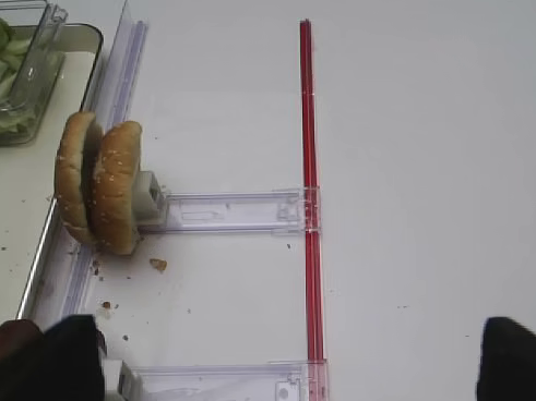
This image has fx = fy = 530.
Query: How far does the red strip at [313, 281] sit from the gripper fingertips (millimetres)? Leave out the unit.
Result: 249
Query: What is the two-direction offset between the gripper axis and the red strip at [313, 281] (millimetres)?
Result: 17 to the right / 107 down
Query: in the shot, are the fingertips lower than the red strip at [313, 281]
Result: yes
